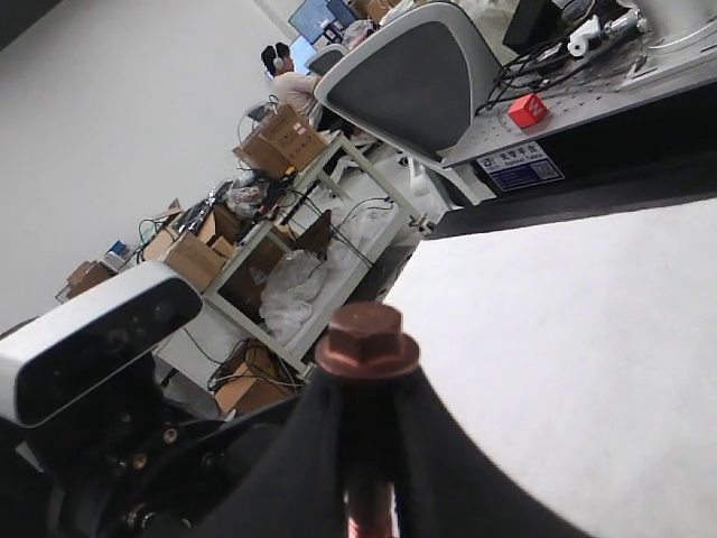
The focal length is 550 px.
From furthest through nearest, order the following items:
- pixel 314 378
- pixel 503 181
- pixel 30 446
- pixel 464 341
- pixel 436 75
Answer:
1. pixel 436 75
2. pixel 503 181
3. pixel 464 341
4. pixel 30 446
5. pixel 314 378

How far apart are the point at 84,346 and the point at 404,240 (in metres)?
2.58

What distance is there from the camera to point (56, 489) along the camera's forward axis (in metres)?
0.22

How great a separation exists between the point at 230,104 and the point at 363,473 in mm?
4024

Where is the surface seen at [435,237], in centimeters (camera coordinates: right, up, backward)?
(11.3, 1.3, -88.6)

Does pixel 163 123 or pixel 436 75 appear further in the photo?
pixel 163 123

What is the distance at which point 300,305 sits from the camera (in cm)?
258.1

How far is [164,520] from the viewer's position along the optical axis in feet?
0.68

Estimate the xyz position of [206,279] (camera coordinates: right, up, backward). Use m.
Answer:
(-0.654, -0.143, -2.275)

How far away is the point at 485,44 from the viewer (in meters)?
1.12

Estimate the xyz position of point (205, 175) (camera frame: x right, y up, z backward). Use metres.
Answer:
(-1.116, 0.487, -3.857)

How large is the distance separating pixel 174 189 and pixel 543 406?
3.68 m

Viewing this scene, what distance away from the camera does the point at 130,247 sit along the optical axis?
377.4 cm

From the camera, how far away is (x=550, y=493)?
0.41 metres

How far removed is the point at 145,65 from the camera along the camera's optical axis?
369.5cm

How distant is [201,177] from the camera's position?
3.85 meters

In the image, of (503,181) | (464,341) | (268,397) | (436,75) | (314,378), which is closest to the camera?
(314,378)

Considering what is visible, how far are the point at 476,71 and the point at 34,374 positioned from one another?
109.0 cm

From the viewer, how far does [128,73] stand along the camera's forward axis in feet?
12.04

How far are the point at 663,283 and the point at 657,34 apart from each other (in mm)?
278

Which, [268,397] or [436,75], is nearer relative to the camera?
[436,75]

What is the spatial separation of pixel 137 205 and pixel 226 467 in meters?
3.83

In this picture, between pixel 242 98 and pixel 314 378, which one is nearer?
pixel 314 378
